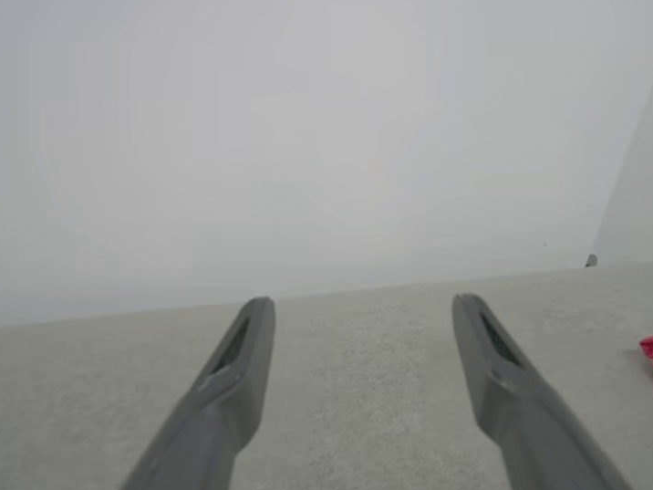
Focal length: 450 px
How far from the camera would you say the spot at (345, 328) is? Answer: about 33.0 cm
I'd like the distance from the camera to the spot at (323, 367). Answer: about 29.2 cm
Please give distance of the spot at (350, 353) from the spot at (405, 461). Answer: about 9.0 cm
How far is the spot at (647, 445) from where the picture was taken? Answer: about 22.4 cm
